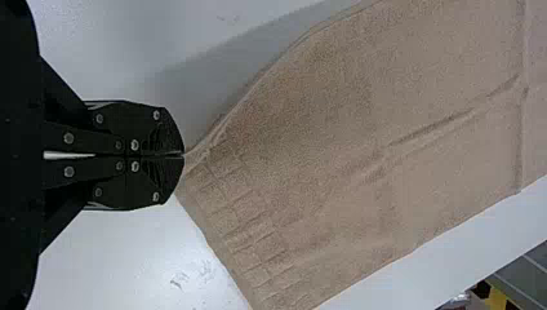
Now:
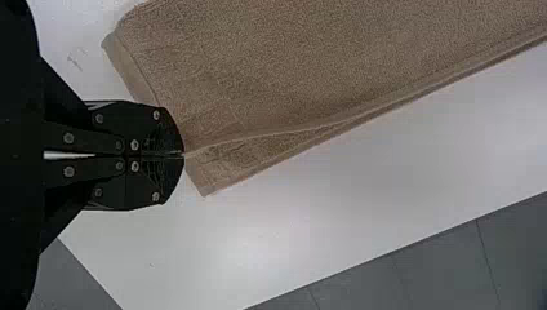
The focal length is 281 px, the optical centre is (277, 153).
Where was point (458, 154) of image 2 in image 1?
[422, 283]
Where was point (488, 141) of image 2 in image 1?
[437, 273]
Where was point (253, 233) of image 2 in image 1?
out of view
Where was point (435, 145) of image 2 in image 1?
[410, 281]
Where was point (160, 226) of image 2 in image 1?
out of view
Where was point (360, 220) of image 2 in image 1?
out of view
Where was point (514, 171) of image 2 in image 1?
[448, 285]
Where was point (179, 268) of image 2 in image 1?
out of view
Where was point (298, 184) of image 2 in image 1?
out of view
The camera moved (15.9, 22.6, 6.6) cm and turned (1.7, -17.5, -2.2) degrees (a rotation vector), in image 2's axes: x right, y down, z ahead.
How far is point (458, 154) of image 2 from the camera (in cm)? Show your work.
In image 1: (422, 283)
Lens distortion: small
With the camera's turn undone = (422, 283) rotated by (-1.7, 17.5, 2.2) degrees = (553, 337)
Disparity in y = 337 − 154 = 183 px
Pixels from centre = 337 − 153 = 184 px
Depth = (focal length × move down − pixels from centre × move ahead) / disparity = (281 × 22.6 − 184 × 6.6) / 183 = (6350.6 − 1214.4) / 183 = 5136.2 / 183 = 28.1 cm
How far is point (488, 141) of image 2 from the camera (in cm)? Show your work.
In image 1: (437, 273)
Lens distortion: small
With the camera's turn undone = (437, 273) rotated by (-1.7, 17.5, 2.2) degrees = (577, 328)
Disparity in y = 328 − 141 = 187 px
Pixels from centre = 328 − 153 = 175 px
Depth = (focal length × move down − pixels from centre × move ahead) / disparity = (281 × 22.6 − 175 × 6.6) / 187 = (6350.6 − 1155) / 187 = 5195.6 / 187 = 27.8 cm
